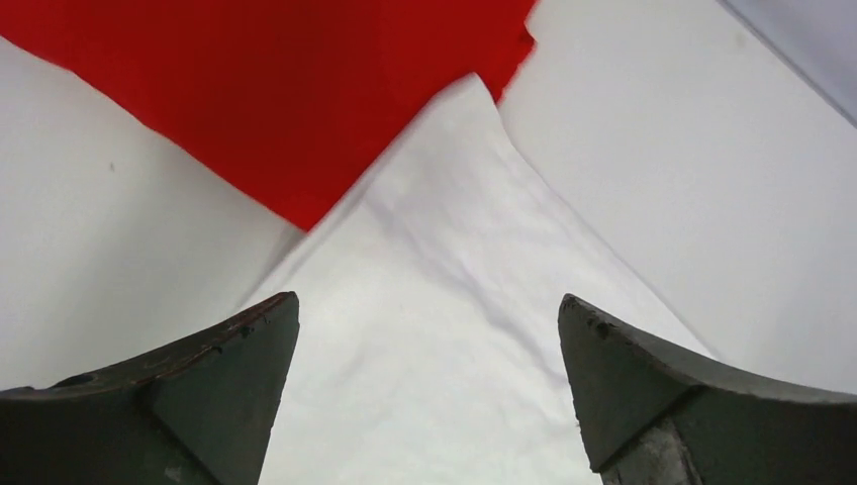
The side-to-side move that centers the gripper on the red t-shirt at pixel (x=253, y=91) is 93 millimeters left.
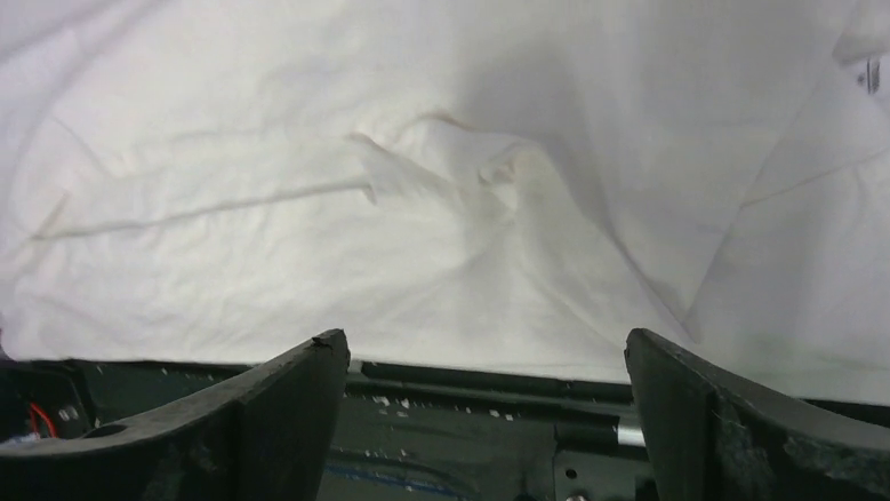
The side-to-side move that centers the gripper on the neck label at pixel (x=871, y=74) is 136 millimeters right.
